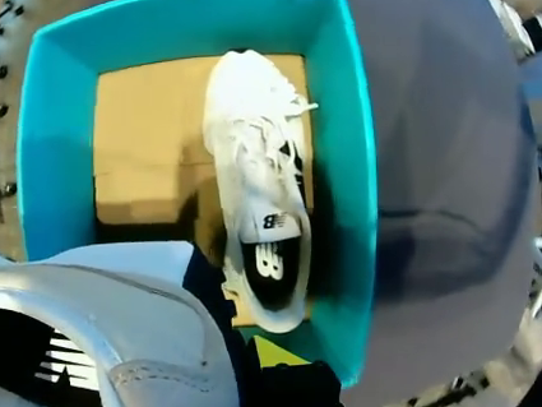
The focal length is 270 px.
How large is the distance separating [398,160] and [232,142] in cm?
25.3

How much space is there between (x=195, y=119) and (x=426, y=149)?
336 millimetres

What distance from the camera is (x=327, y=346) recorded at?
273 mm

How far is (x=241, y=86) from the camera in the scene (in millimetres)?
246

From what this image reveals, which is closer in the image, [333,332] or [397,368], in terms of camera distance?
[333,332]

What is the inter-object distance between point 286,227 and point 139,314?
0.171 meters

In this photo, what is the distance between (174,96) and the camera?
30.4 centimetres

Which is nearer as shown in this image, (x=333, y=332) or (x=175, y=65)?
(x=333, y=332)

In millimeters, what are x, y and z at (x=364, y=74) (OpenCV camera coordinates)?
(80, -107, 197)

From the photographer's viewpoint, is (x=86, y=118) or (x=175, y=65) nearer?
(x=86, y=118)

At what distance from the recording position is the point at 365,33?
344mm

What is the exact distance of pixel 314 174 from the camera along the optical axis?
0.329 metres

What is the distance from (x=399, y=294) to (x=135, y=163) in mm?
416

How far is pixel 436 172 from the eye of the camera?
0.368 meters

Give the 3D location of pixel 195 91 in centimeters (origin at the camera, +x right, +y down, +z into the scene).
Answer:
(-8.9, -14.3, 30.8)

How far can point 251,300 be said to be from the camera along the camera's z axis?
220 millimetres

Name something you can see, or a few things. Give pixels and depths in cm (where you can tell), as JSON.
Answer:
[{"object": "white shoe", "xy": [66, 369]}, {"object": "boxed shoe", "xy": [262, 195], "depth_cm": 22.7}]

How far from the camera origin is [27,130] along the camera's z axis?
0.527ft
